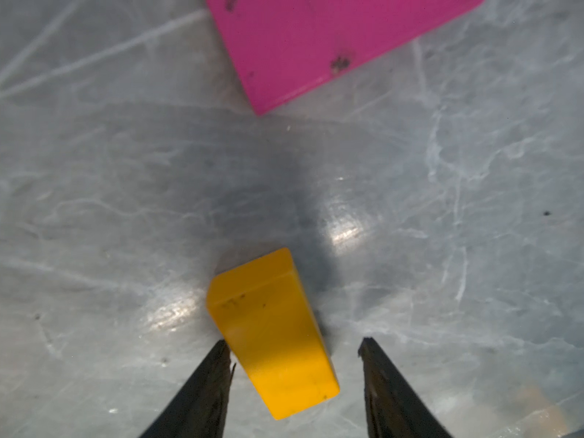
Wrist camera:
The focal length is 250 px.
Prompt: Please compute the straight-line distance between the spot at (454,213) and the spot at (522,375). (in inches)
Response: 4.7 in

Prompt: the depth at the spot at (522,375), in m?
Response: 0.140 m

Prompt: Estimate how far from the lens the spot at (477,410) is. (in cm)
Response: 14.5 cm

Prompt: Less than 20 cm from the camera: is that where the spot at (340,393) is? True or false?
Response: True

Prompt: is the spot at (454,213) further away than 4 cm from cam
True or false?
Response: True

